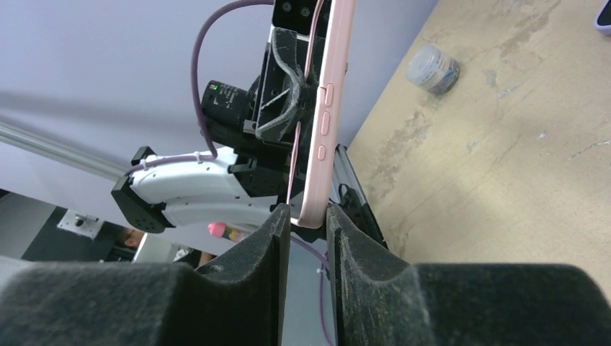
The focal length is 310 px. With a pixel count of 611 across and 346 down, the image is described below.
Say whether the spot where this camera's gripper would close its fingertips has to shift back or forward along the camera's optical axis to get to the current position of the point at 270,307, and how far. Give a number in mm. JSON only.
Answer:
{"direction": "back", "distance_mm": 72}

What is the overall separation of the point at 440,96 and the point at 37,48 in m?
0.772

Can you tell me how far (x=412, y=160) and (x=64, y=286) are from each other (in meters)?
0.482

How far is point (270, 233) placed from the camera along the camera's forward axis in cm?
10.2

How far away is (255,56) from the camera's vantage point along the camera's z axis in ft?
2.151

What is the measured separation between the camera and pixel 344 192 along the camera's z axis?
62.7 cm

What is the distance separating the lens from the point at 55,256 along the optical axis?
41.21 inches

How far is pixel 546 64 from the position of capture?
323 mm

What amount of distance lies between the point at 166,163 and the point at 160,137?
316 millimetres

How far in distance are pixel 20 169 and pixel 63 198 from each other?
136 millimetres

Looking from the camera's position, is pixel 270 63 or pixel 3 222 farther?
pixel 3 222

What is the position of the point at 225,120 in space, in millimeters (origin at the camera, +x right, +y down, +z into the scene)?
(-93, -63, 339)

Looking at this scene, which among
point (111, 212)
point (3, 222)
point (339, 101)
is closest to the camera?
point (339, 101)

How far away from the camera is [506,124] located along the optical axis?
0.342 metres

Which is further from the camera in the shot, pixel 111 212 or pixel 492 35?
pixel 111 212

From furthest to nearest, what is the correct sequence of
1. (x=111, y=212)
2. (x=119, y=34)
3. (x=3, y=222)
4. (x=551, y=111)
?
(x=3, y=222) → (x=111, y=212) → (x=119, y=34) → (x=551, y=111)

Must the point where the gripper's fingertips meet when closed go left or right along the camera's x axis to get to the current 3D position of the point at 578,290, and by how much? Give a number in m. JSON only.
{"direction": "right", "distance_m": 0.030}

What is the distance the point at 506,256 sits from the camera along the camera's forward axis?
0.284 m

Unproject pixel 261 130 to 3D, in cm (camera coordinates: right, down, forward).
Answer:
(-4.0, -3.8, 24.9)

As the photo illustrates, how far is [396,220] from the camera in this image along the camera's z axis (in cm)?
46.0

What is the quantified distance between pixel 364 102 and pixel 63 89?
0.658m

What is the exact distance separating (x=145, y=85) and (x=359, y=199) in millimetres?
514

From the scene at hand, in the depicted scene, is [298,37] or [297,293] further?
[297,293]

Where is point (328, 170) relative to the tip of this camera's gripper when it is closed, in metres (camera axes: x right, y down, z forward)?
(0.010, -0.019, 0.000)

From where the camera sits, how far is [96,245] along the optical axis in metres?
1.103

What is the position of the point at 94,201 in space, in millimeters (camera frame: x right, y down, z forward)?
(-678, 73, 969)

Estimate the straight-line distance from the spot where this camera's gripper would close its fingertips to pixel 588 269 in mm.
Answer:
222
